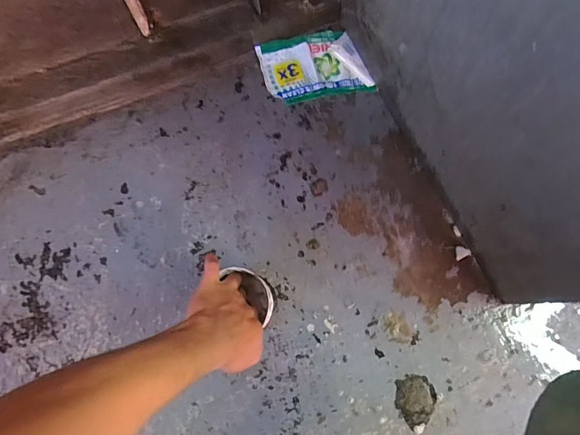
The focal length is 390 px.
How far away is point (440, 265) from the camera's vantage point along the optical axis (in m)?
0.57

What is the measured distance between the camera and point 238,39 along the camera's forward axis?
61.5 cm

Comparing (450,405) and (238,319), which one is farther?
(450,405)

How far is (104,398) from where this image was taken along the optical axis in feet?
0.84

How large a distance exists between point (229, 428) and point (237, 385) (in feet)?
0.18

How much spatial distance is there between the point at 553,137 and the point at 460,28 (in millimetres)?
142

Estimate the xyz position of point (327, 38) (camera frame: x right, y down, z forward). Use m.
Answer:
(0.063, -0.300, 0.652)

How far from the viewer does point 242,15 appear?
62.1cm

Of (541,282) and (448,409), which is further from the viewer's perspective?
(448,409)

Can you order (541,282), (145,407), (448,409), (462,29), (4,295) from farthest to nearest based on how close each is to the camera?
(4,295)
(448,409)
(541,282)
(462,29)
(145,407)

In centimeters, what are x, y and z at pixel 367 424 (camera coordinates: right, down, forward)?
(10.3, 27.6, 51.6)

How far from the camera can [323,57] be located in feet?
2.13

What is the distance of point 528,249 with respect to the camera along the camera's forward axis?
42.6 cm

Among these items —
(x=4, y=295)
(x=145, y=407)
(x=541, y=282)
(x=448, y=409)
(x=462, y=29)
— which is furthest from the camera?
(x=4, y=295)

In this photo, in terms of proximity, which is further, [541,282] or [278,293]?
[278,293]

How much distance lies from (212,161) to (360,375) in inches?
15.17

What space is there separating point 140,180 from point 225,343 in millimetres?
335

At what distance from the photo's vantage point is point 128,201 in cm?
60.8

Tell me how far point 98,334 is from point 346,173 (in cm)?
42.9

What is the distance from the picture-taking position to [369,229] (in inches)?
23.01

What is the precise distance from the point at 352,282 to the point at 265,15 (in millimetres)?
434

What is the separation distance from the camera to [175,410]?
1.737ft

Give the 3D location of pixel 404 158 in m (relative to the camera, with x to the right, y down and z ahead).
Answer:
(0.182, -0.093, 0.610)
